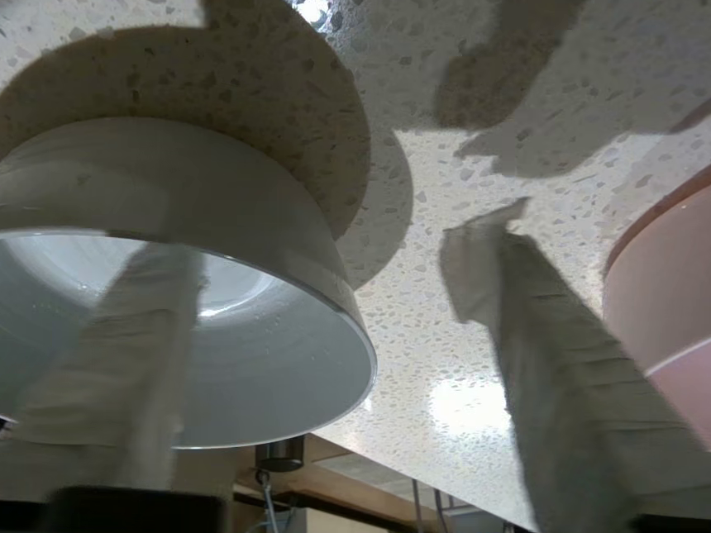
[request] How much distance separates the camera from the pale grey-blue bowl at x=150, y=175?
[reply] 10.8 centimetres
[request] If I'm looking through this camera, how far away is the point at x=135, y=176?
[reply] 10.7 centimetres
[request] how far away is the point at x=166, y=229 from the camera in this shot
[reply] 9.8 centimetres
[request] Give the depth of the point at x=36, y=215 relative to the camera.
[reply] 9.4 centimetres
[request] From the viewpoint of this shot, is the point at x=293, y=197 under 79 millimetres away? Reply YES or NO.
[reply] NO
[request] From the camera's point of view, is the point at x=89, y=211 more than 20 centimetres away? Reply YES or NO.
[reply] NO
